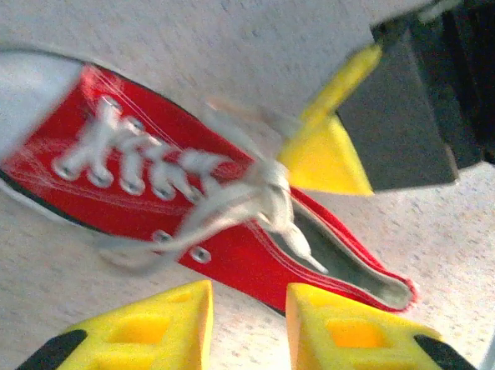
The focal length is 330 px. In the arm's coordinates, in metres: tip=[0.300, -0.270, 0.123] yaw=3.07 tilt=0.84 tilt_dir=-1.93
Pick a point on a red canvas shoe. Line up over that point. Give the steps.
Red canvas shoe: pixel (82, 143)
Going straight down, the gripper lands at: (195, 294)
Error right in the picture ≈ -0.065 m
Error up in the picture ≈ 0.070 m
Picture right, in the arm's axes = (cos(yaw), sin(yaw)) = (cos(3.07), sin(3.07)) = (-0.997, 0.072)
Picture up, in the arm's axes = (-sin(yaw), cos(yaw)) = (-0.072, -0.997)
Move = error right × picture right + error up × picture up = -0.065 × (-0.997, 0.072) + 0.070 × (-0.072, -0.997) = (0.060, -0.074) m
Target = tip + move = (0.300, -0.270) + (0.060, -0.074) = (0.360, -0.344) m
Distance to move = √(0.060² + (-0.074)²) = 0.095 m
Lined up before moving (within 0.02 m)? 0.095 ≥ 0.02, so no
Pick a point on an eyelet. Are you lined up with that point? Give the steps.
Eyelet: pixel (199, 254)
Going straight down, the gripper lands at: (195, 294)
Error right in the picture ≈ -0.004 m
Error up in the picture ≈ 0.020 m
Picture right, in the arm's axes = (cos(yaw), sin(yaw)) = (cos(3.07), sin(3.07)) = (-0.997, 0.072)
Picture up, in the arm's axes = (-sin(yaw), cos(yaw)) = (-0.072, -0.997)
Move = error right × picture right + error up × picture up = -0.004 × (-0.997, 0.072) + 0.020 × (-0.072, -0.997) = (0.003, -0.020) m
Target = tip + move = (0.300, -0.270) + (0.003, -0.020) = (0.303, -0.290) m
Distance to move = √(0.003² + (-0.020)²) = 0.02022 m
Lined up (within 0.02 m)? 0.02022 ≥ 0.02, so no
